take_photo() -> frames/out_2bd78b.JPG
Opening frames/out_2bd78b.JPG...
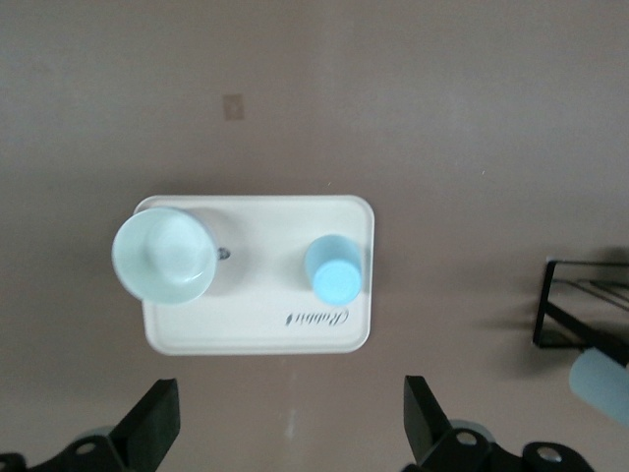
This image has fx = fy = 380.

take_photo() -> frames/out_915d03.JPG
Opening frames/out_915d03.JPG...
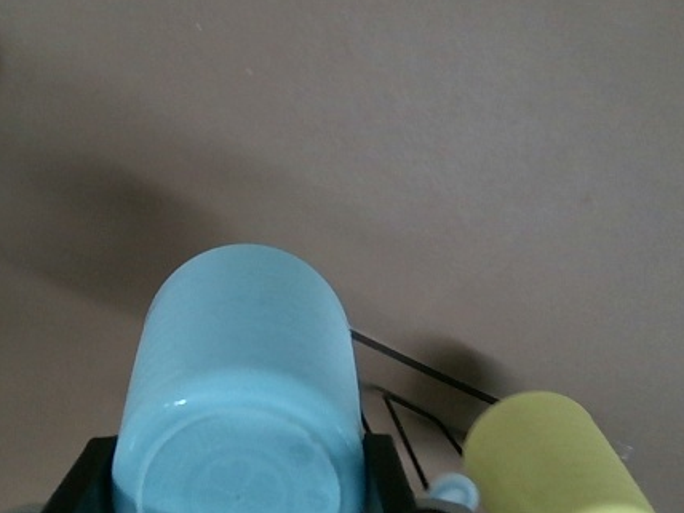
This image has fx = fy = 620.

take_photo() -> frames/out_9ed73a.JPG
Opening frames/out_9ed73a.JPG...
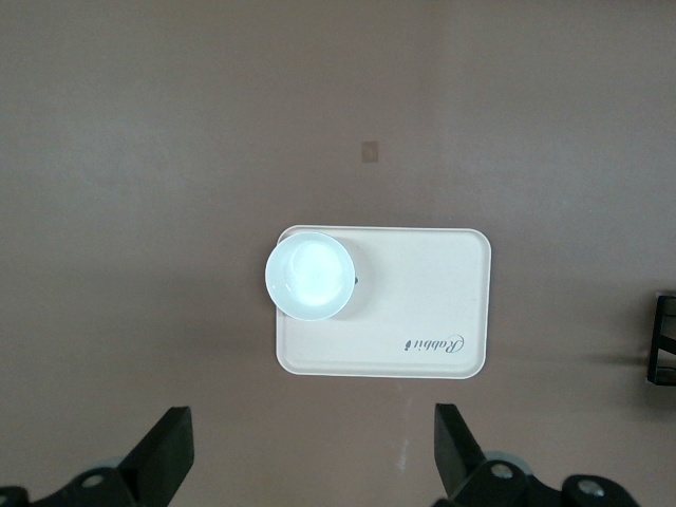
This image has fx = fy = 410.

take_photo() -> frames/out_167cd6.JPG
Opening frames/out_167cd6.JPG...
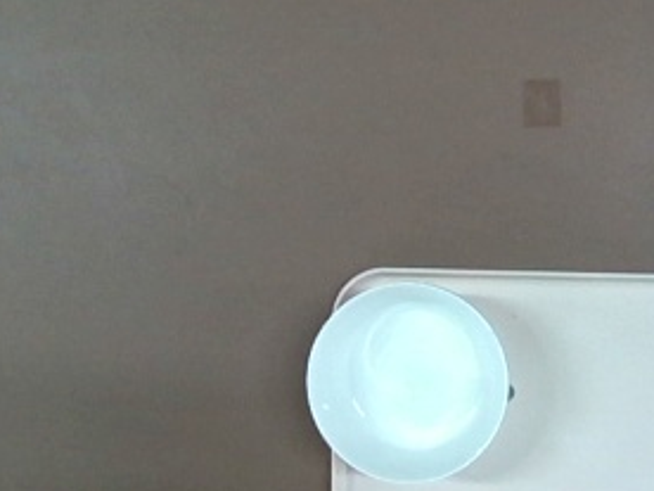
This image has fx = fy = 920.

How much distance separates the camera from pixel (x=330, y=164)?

0.604 m

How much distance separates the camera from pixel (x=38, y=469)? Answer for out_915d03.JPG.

0.397 m

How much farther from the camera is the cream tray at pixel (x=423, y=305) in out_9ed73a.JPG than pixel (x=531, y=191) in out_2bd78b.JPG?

0.099 m

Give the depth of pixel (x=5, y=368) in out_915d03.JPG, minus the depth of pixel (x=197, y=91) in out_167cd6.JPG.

-0.242 m

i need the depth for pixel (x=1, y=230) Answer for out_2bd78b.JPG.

0.484 m

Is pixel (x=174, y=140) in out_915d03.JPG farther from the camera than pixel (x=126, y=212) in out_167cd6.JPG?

No

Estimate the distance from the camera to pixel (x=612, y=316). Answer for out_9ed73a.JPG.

0.592 m

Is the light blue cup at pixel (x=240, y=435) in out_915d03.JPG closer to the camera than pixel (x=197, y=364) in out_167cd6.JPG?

Yes

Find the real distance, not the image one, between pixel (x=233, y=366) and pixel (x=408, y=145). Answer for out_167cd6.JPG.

0.183 m

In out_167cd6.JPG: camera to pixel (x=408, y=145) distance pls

0.594 m

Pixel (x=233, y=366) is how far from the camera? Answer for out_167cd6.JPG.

0.615 m

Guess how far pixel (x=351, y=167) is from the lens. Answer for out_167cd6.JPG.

0.601 m

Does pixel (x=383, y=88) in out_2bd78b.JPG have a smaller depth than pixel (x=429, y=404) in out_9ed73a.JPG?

Yes

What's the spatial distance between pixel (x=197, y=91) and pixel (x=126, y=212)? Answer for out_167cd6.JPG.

0.091 m

